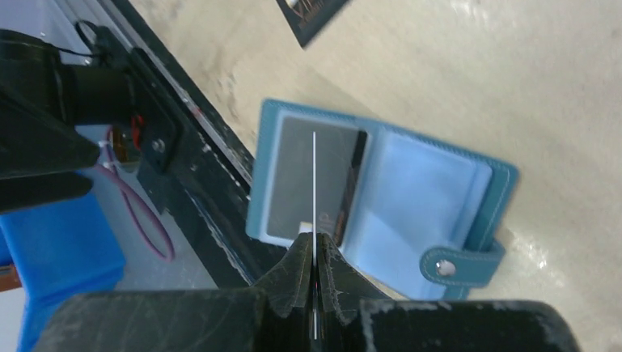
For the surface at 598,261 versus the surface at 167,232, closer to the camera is the surface at 598,261.
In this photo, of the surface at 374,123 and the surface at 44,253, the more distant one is the surface at 44,253.
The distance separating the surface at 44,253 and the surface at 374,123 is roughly 17.7 in.
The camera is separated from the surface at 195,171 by 14.2 in.
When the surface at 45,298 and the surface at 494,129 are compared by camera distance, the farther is the surface at 45,298.
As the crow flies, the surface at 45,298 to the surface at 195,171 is 9.9 in.
